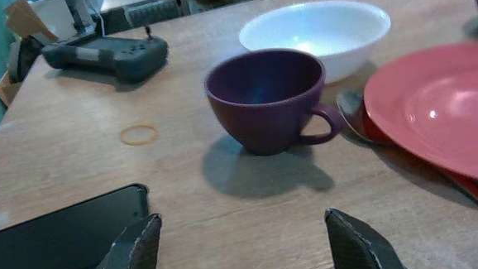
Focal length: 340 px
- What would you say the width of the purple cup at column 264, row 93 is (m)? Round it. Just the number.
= 0.09
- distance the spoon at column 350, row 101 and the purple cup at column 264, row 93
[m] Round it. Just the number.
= 0.08
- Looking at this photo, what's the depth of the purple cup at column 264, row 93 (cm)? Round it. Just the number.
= 32
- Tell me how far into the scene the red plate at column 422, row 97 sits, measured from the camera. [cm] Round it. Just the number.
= 31
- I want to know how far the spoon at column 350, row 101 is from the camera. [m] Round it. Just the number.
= 0.32
